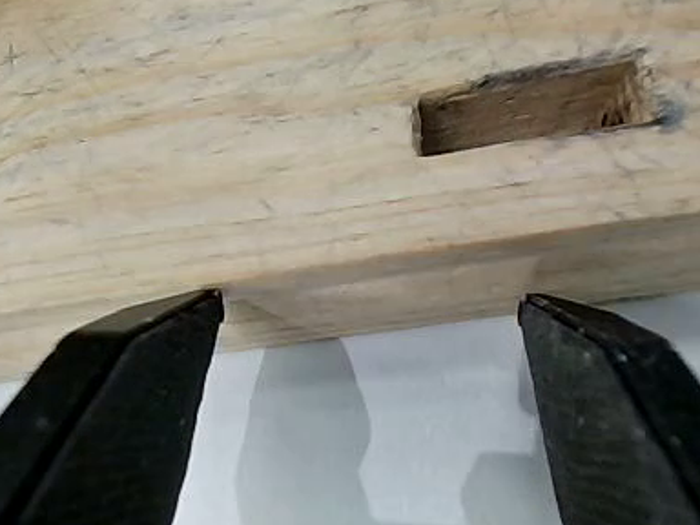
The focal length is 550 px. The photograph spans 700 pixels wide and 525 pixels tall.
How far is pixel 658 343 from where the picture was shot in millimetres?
66

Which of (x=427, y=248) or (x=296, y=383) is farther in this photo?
(x=296, y=383)

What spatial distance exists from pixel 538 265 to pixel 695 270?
3.1 centimetres

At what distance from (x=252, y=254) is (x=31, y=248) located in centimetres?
4.4

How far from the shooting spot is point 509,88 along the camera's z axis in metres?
0.098

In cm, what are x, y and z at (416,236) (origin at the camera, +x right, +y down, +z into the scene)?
(1.0, -0.4, 8.6)

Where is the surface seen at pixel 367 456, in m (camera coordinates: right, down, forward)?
(0.003, 0.038, 0.107)

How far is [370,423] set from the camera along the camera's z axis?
0.110 m

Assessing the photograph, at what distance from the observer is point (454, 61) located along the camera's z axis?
10.2 centimetres

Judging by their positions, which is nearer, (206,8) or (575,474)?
(575,474)

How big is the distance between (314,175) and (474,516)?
0.223 feet

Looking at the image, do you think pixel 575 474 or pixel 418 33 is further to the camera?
pixel 418 33

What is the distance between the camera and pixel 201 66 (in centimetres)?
11.8

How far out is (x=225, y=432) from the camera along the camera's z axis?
11.6 centimetres

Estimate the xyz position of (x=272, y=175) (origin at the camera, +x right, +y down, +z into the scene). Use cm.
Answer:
(-1.4, -1.6, 10.1)

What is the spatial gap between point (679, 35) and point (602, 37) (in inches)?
0.48

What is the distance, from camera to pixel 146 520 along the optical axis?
0.234 feet

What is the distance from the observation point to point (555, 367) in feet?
0.249

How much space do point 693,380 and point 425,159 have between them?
0.051m

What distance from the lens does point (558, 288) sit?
9.7 cm

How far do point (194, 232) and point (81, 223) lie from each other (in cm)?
2.3
